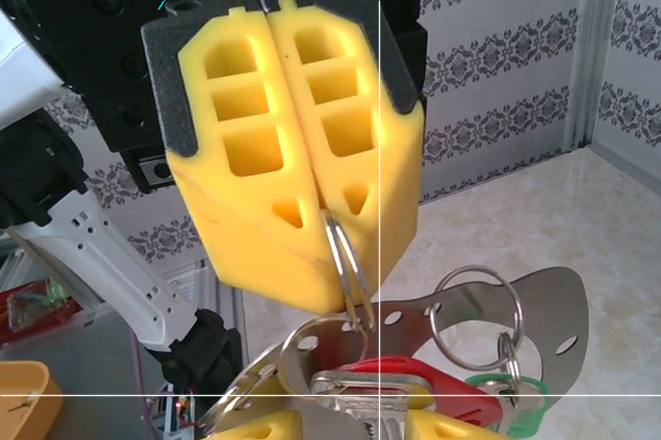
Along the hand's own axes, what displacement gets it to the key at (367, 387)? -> 0.003 m right, then 0.004 m up, then 0.009 m forward
